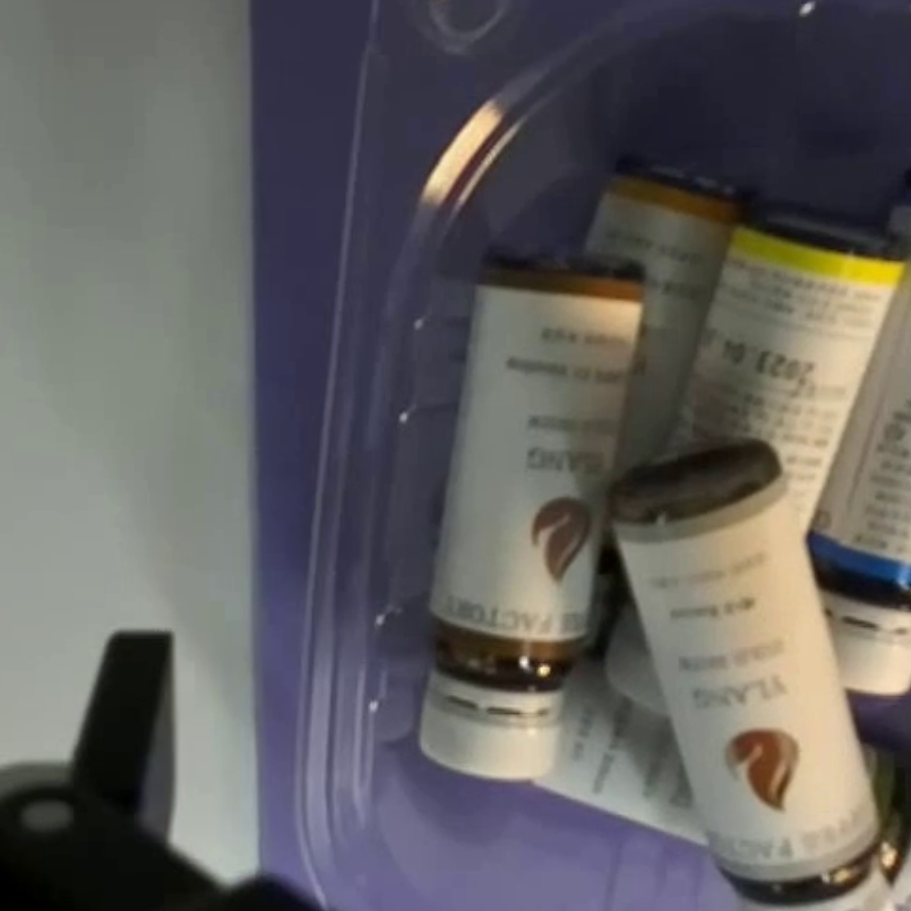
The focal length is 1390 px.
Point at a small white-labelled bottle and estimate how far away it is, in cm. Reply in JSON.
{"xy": [558, 301], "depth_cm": 19.4}
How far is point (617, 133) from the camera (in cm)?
23.1
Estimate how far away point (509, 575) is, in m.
0.202
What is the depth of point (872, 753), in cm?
21.9
